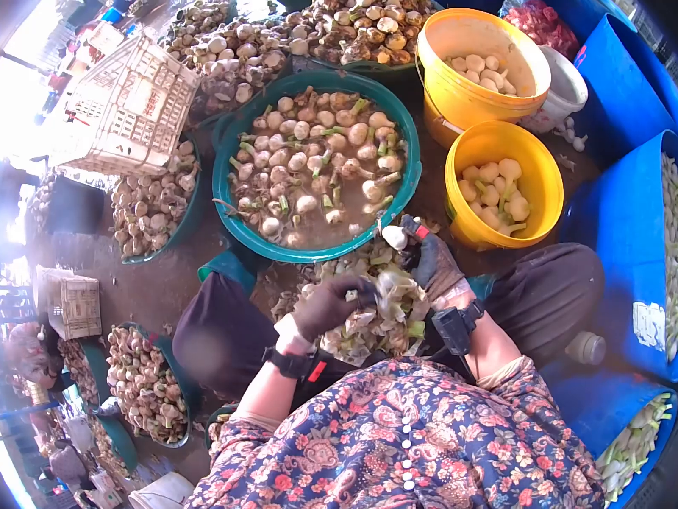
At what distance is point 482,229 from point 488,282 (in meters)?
0.103

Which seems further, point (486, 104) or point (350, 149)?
point (350, 149)

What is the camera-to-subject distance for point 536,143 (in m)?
0.416

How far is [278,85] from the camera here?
2.090 ft

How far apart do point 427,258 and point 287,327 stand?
0.749 feet

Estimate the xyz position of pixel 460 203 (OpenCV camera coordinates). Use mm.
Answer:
(227, -95, 447)

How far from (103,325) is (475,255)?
1.871 m

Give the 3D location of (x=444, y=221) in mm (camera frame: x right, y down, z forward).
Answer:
(293, -91, 679)

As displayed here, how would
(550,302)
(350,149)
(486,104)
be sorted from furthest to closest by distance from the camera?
1. (350,149)
2. (486,104)
3. (550,302)

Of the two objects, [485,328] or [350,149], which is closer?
[485,328]

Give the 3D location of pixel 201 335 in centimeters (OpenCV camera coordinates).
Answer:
(-24.6, 14.5, 40.6)

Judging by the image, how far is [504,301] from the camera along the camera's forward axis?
1.173ft

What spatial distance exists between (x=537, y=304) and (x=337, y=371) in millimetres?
355

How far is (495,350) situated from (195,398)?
1.067 meters

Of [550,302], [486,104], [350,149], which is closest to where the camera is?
[550,302]

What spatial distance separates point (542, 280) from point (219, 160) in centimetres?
80.8

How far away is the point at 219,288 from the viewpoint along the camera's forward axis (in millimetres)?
508

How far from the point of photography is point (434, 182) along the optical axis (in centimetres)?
70.8

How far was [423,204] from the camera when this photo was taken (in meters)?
0.712

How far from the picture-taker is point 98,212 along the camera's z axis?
3.515ft

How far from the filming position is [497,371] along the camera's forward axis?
29.1cm

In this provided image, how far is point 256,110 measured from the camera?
2.176 feet
